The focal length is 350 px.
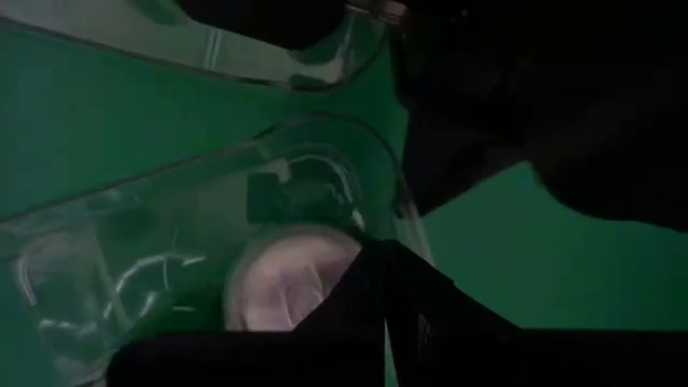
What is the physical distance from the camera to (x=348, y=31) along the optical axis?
23.3 cm

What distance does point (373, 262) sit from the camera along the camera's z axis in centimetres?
8.7

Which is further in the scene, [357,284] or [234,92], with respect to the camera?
[234,92]

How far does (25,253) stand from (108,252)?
5.0 centimetres

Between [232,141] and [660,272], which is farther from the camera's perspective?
[660,272]

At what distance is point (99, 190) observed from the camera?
0.728 ft

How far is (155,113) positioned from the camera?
225mm

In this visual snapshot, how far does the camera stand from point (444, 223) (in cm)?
25.4

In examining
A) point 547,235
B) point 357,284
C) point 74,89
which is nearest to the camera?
point 357,284

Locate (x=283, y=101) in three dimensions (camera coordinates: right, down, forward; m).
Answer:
(-0.042, -0.064, 0.232)

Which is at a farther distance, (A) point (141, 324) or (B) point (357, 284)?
(A) point (141, 324)

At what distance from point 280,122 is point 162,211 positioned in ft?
0.316

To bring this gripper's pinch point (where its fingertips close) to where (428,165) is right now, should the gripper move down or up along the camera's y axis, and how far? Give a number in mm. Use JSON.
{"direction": "up", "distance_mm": 32}

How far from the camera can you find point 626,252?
27.0 centimetres

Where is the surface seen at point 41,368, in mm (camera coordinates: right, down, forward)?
(-199, 112, 225)

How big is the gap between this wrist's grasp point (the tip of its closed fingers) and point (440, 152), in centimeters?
5.4

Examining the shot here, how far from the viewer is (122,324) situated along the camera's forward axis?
226 millimetres

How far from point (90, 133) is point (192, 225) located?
3.44 inches

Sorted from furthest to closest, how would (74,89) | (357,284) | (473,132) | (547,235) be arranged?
1. (547,235)
2. (74,89)
3. (473,132)
4. (357,284)

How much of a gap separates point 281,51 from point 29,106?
163mm

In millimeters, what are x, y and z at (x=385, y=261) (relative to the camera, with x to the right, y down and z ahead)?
(10, 16, 88)

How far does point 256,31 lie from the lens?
9.0 centimetres

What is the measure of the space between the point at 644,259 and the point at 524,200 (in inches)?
4.51

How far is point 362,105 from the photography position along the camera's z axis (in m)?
0.239

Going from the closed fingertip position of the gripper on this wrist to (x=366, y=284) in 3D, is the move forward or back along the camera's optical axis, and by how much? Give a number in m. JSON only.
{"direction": "back", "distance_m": 0.035}

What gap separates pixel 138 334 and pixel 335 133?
0.612 ft

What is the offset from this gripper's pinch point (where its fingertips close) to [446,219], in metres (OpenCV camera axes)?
(0.063, -0.002, 0.144)
